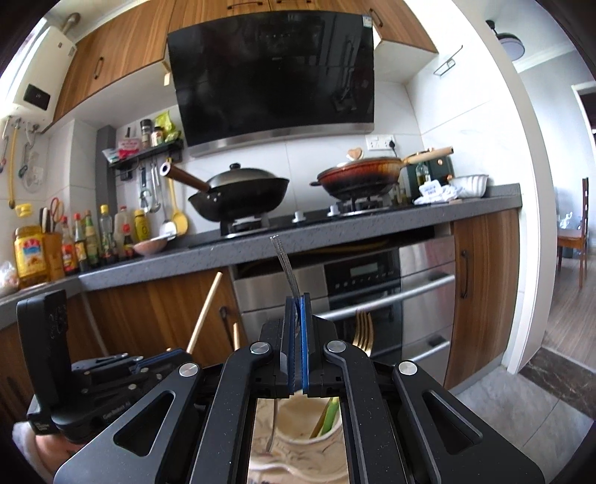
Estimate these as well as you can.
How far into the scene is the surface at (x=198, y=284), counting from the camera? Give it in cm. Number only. 47.0
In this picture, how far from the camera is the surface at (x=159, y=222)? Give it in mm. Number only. 947
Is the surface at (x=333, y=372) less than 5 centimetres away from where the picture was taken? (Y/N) N
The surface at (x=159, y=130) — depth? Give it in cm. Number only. 81.0
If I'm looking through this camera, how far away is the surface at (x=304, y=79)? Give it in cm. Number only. 79.7
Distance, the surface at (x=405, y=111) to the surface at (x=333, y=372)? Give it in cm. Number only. 142.2
